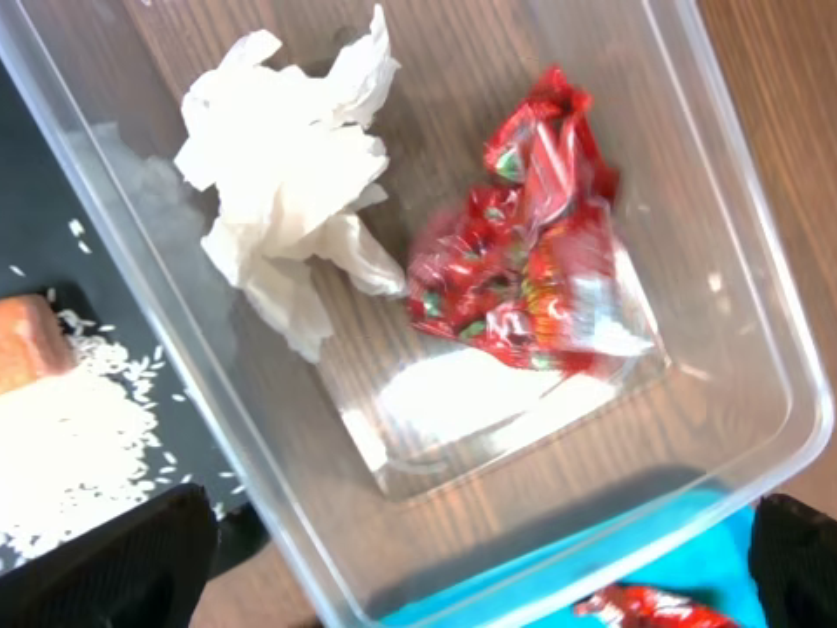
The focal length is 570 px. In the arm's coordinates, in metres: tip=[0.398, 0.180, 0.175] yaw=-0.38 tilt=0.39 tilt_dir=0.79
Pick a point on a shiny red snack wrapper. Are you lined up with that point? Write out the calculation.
Shiny red snack wrapper: at (619, 602)
Where the gripper would land: (423, 350)
Offset right in the picture ≈ 0.099 m
Offset up in the picture ≈ -0.133 m
Picture right, in the arm's axes = (cos(yaw), sin(yaw)) = (cos(-0.38), sin(-0.38)) = (0.929, -0.371)
Picture up, in the arm's axes = (-sin(yaw), cos(yaw)) = (0.371, 0.929)
Move = offset right × picture right + offset up × picture up = 0.099 × (0.929, -0.371) + (-0.133) × (0.371, 0.929) = (0.043, -0.160) m
Target = tip + move = (0.398, 0.180) + (0.043, -0.160) = (0.441, 0.020) m
Distance to move = √(0.043² + (-0.160)²) = 0.166 m
Lined up (within 0.02 m)? 0.166 ≥ 0.02, so no
